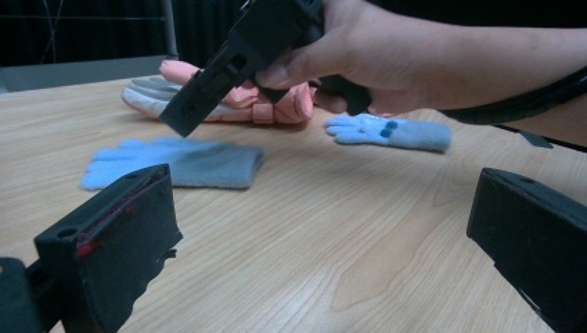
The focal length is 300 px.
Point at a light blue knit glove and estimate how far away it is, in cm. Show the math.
Pixel: (363, 128)
Edge pixels: (325, 126), (451, 136)
Span in pixels = √((451 - 325)² + (136 - 126)²) = 126 px
Real span ≈ 13.3 cm
Distance from the camera = focal length · real span / span in pixels = 300 · 13.3 / 126 = 31.7 cm
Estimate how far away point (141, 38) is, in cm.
116.2
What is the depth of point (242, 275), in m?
0.161
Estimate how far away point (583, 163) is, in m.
0.316
